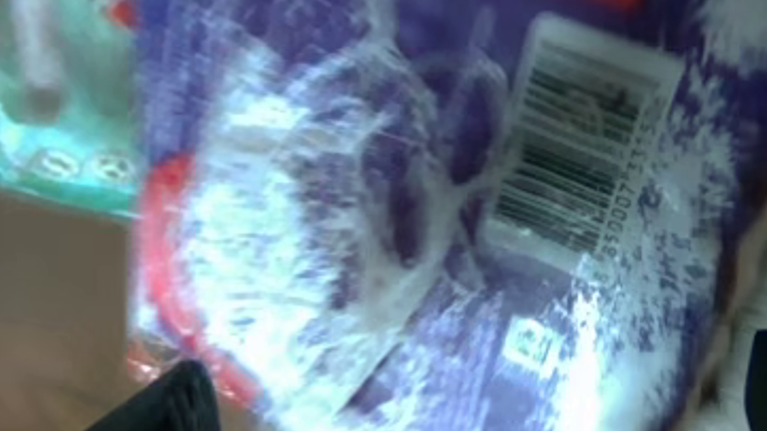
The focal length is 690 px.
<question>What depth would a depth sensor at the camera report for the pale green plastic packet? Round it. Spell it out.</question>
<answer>twenty centimetres</answer>
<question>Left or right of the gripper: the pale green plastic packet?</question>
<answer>left</answer>
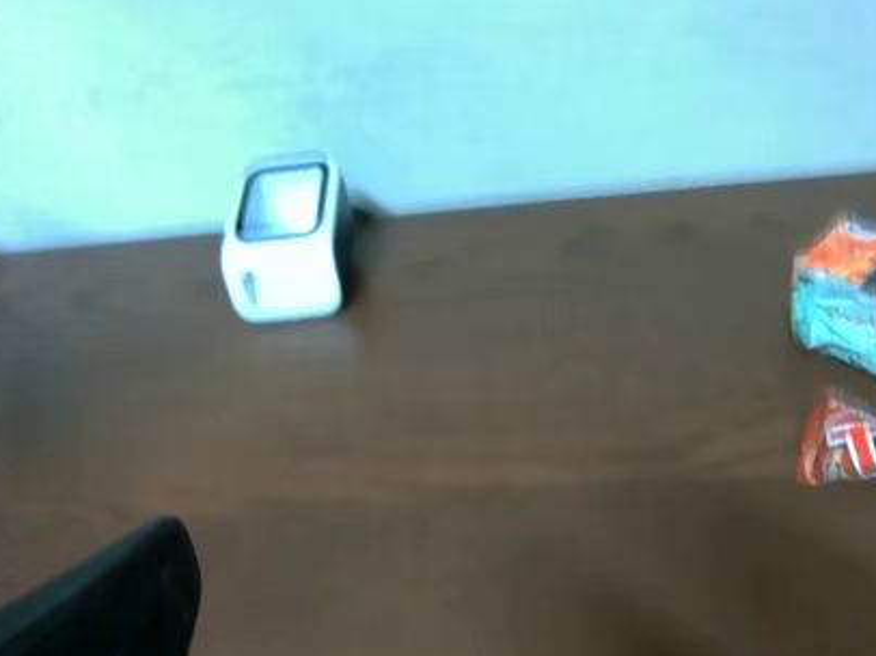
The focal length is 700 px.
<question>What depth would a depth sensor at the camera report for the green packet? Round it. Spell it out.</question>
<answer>forty-five centimetres</answer>
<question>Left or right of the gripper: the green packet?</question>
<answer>right</answer>
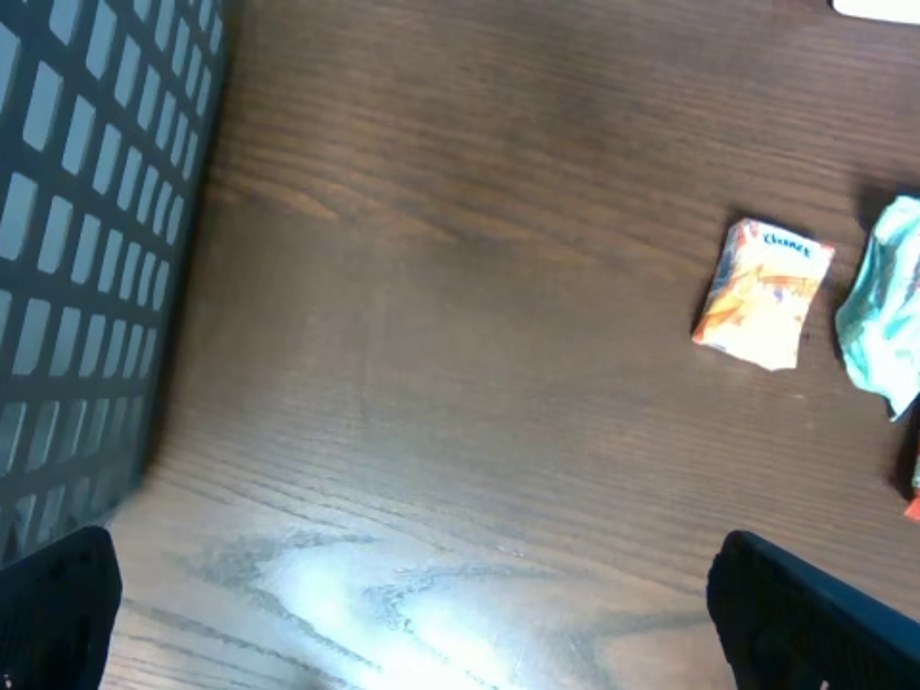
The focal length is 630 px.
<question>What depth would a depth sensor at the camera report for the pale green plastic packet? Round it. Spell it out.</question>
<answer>thirty-four centimetres</answer>
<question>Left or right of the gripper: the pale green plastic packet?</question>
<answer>right</answer>
